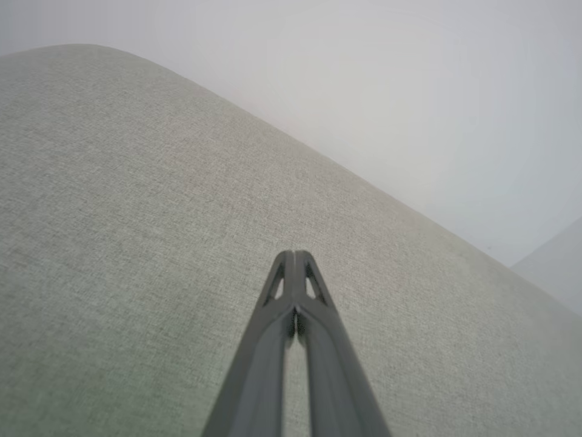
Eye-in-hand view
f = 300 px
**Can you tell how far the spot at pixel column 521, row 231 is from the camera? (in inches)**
I'd say 27 inches.

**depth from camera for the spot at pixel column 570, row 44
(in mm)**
Its depth is about 436 millimetres.

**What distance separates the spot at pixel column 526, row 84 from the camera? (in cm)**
I'd say 49 centimetres.

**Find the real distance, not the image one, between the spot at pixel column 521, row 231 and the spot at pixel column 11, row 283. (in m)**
That's roughly 0.86 metres.

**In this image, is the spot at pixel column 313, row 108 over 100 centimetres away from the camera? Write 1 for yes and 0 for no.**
0

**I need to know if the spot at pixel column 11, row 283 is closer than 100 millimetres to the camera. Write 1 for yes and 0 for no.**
0

